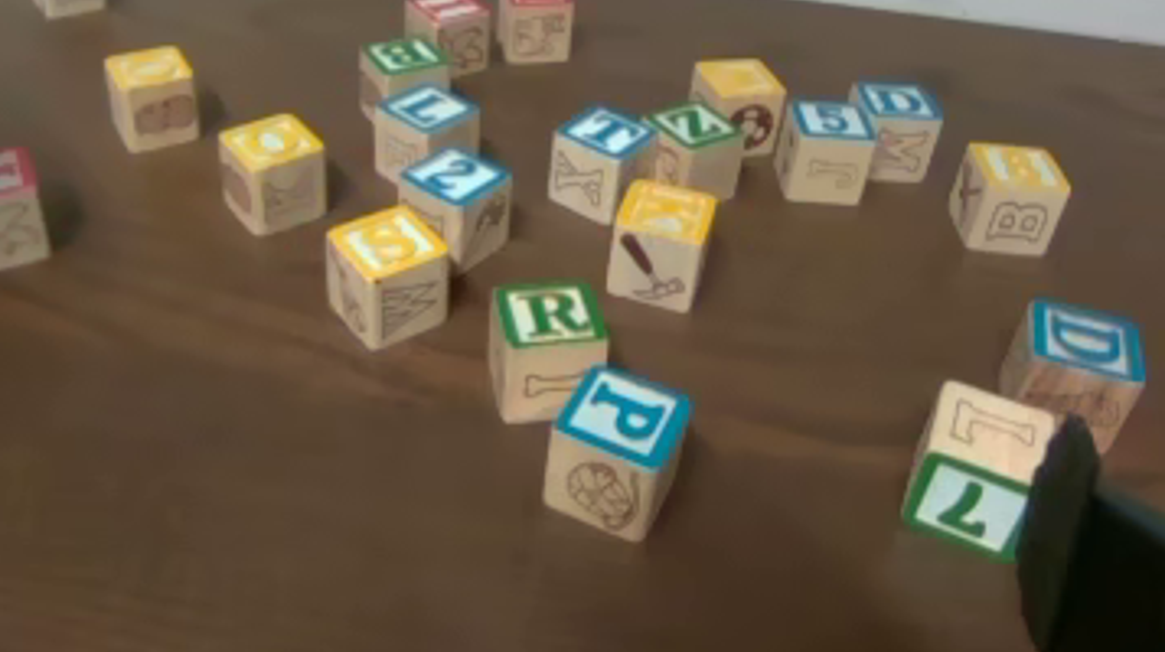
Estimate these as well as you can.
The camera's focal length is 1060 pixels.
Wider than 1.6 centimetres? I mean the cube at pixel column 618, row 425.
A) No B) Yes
B
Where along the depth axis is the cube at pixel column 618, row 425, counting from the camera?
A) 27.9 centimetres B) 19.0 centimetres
A
